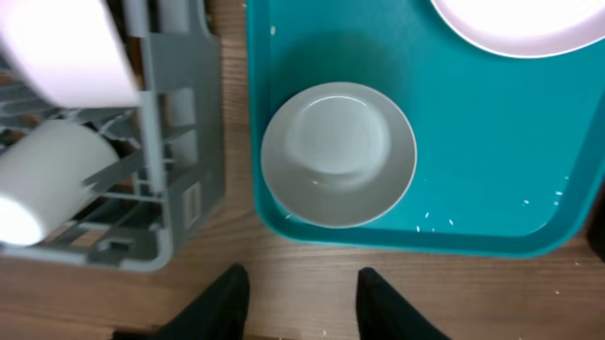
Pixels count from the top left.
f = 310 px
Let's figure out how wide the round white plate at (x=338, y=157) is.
Around 126 mm
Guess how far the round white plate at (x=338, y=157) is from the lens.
Around 281 mm
